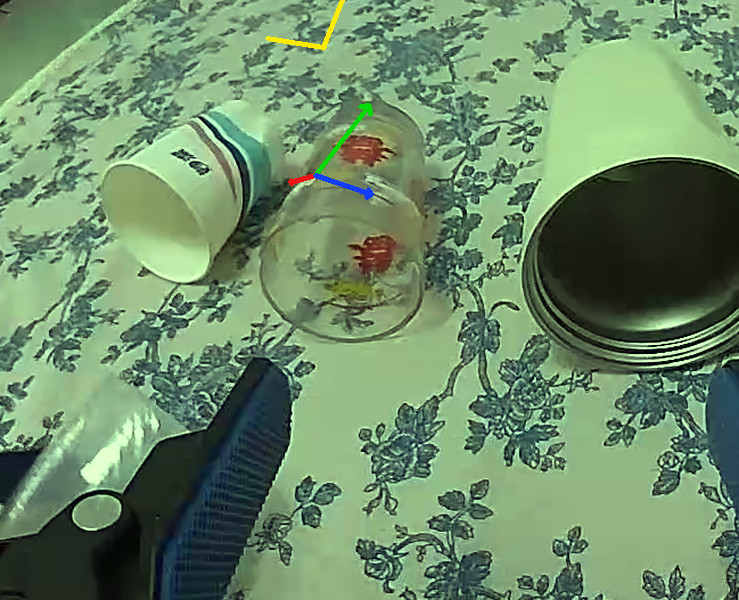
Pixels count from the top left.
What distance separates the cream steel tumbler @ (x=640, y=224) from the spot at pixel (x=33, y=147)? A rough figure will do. 19 inches
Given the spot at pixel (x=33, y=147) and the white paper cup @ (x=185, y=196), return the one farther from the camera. the spot at pixel (x=33, y=147)
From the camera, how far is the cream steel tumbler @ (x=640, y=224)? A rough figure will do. 10 inches
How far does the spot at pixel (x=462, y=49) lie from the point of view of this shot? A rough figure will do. 18 inches
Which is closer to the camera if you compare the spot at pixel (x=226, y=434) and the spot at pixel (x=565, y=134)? the spot at pixel (x=226, y=434)
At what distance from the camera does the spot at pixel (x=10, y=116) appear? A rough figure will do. 23 inches
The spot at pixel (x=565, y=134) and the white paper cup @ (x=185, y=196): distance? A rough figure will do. 7 inches
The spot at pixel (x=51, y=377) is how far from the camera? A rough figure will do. 13 inches
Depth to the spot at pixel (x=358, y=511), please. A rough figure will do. 9 inches
